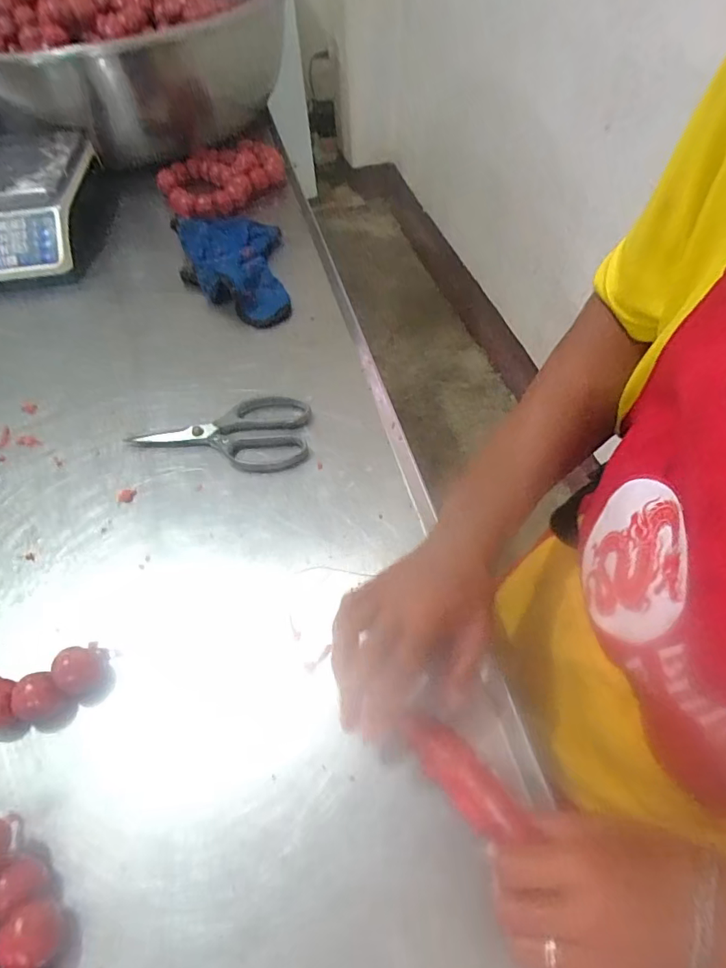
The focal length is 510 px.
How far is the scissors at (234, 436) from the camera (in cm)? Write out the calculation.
Edges: (127, 439), (306, 439)
Actual size parallel to the image plane ≈ 20.0 cm
Apparent size = 306 − 127 = 179 px
Depth = focal length × actual size / apparent size = 510 × 20.0 / 179 = 57.0 cm
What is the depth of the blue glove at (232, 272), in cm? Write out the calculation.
Edges: (172, 223), (290, 316)
Actual size parallel to the image plane ≈ 21.9 cm
Apparent size = √((290 − 172)² + (316 − 223)²) = 150 px
Depth = focal length × actual size / apparent size = 510 × 21.9 / 150 = 74.5 cm
